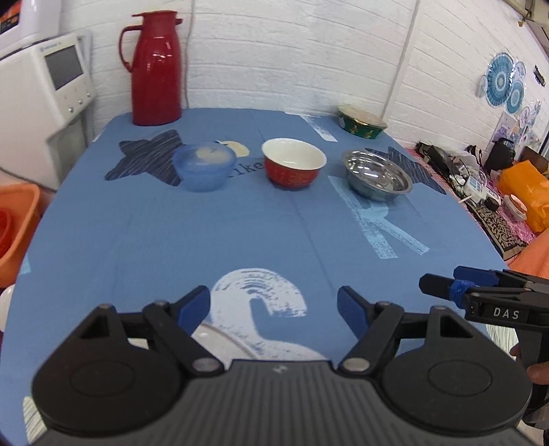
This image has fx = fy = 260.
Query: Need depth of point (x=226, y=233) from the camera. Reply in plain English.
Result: Estimated at 33.2 cm.
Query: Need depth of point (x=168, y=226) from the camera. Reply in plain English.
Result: Estimated at 32.0 cm.
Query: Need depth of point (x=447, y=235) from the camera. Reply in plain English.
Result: Estimated at 43.0 cm.
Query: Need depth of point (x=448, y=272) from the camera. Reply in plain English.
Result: Estimated at 35.7 cm.
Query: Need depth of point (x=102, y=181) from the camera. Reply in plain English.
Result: Estimated at 36.1 cm.
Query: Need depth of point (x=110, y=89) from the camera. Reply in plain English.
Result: Estimated at 52.6 cm.
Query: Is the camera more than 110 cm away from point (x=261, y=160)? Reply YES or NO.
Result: NO
